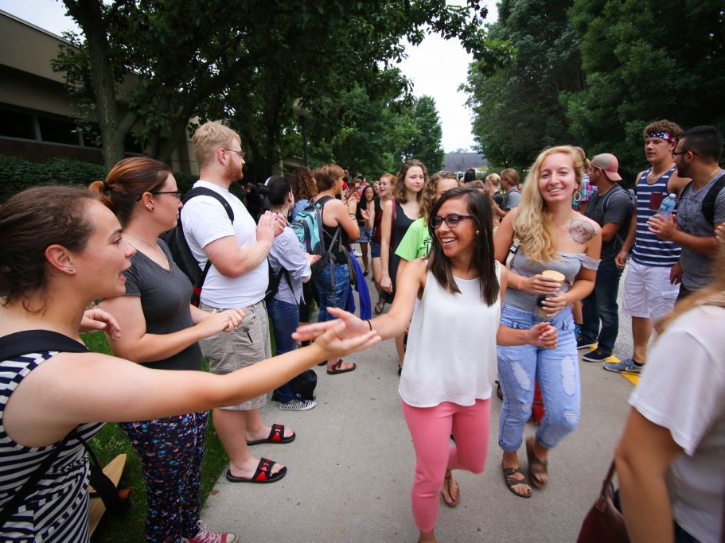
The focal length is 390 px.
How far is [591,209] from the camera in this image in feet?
15.1

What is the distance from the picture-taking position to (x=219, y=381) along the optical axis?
45.5 inches

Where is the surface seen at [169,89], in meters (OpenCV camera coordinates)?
(-3.70, -3.50, 7.61)

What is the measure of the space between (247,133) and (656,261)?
12041 millimetres

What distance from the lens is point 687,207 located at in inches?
123

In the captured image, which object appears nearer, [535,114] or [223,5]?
[223,5]

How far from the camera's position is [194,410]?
1124 mm

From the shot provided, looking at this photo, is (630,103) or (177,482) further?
(630,103)

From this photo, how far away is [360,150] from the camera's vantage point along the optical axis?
28.2 m

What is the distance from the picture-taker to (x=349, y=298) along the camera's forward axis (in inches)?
184

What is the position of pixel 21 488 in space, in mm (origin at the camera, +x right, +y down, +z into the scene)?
(-1022, 652, 1199)

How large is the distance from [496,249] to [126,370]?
2379 millimetres

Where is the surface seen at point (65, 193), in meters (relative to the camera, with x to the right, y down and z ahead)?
(-0.97, -0.26, 1.30)

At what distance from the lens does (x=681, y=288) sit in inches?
130

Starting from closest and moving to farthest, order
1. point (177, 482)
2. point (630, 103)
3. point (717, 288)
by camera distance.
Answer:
1. point (717, 288)
2. point (177, 482)
3. point (630, 103)

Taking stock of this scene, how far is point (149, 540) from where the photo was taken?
6.47 ft

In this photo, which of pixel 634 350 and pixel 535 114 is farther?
pixel 535 114

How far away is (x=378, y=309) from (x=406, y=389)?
4.31 m

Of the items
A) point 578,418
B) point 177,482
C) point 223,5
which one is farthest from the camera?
point 223,5

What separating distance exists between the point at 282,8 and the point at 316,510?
7383 mm

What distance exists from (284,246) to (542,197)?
2143mm

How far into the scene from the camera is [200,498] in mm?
2358

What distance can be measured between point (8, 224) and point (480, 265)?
1902 mm
